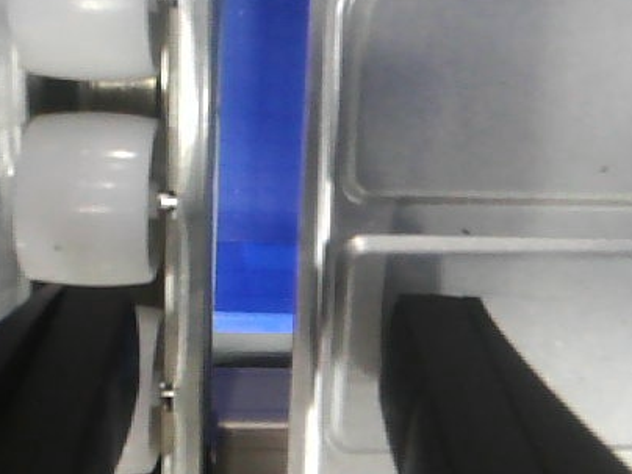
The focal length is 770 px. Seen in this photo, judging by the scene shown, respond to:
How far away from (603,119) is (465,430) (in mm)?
62

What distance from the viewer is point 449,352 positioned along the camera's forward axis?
0.102m

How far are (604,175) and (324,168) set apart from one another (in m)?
0.046

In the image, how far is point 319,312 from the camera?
12.6 cm

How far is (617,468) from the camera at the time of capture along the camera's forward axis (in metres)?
0.081

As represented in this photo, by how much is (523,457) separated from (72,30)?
0.087 m

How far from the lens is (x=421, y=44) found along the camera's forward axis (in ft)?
0.384

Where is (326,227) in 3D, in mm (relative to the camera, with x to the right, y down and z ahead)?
(2, -2, 121)

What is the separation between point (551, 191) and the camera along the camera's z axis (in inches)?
5.02

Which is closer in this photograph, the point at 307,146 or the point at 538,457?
the point at 538,457

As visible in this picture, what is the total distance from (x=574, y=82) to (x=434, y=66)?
0.022 meters

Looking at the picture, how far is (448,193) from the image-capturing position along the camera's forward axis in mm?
124

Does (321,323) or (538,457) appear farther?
(321,323)

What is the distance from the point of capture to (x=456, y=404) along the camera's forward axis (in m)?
0.092

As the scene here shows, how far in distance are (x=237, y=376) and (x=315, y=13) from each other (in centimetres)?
9.0

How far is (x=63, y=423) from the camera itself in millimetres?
85

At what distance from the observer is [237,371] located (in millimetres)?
177

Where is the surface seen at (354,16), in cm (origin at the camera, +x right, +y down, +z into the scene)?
(0.6, -3.3, 11.3)

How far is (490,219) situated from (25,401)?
2.97 inches

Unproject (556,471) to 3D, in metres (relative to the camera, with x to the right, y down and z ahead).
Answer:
(0.023, 0.023, 0.080)
